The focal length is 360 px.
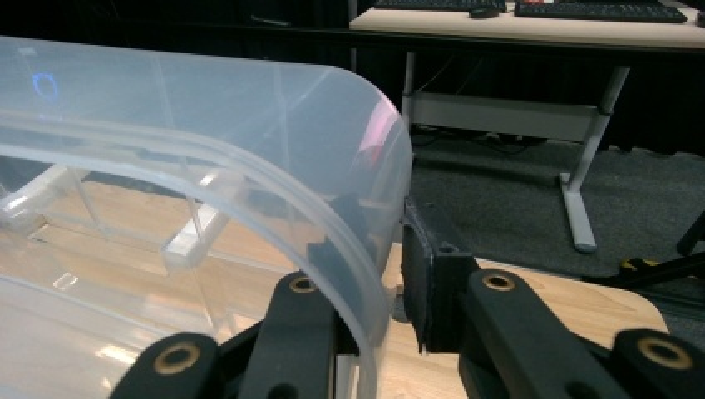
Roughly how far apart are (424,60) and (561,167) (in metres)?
0.850

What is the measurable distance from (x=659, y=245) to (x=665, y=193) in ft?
1.293

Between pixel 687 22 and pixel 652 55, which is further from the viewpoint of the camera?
pixel 687 22

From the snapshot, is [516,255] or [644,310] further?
[516,255]

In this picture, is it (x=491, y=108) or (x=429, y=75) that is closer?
(x=491, y=108)

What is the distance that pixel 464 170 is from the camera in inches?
69.80

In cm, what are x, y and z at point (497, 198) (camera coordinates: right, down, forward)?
(64.4, -0.3, 159.2)

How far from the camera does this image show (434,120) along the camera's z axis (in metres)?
1.621

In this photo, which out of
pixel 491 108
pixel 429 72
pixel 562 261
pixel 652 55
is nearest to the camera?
pixel 652 55

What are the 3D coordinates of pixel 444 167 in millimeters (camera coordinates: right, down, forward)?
(463, -162, 1806)

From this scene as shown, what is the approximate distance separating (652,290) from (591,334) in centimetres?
108.4

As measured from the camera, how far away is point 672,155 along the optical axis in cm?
184.1

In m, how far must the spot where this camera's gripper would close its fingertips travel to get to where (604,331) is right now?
0.357

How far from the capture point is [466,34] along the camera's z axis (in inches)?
36.99

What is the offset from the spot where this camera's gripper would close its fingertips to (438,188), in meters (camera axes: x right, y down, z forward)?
(0.387, -0.056, 1.552)

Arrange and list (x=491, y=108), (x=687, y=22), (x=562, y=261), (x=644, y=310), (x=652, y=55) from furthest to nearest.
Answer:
(x=491, y=108) > (x=562, y=261) > (x=687, y=22) > (x=652, y=55) > (x=644, y=310)

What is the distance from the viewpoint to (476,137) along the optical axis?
79.12 inches

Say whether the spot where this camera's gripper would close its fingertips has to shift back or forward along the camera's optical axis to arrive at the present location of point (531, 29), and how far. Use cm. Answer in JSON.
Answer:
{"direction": "forward", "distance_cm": 85.8}

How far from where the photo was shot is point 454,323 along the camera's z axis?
2.98 inches

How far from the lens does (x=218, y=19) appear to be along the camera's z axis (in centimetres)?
147.7

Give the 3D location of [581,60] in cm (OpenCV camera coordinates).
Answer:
(55.7, -33.8, 87.3)

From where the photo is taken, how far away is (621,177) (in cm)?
169.8

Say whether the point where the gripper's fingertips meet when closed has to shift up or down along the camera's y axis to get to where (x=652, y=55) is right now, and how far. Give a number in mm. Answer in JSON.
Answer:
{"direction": "up", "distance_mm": 342}

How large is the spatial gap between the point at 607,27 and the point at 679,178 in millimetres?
1159

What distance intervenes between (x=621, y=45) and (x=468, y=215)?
80.8cm

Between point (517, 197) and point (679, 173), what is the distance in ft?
2.765

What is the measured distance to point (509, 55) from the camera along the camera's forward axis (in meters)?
0.887
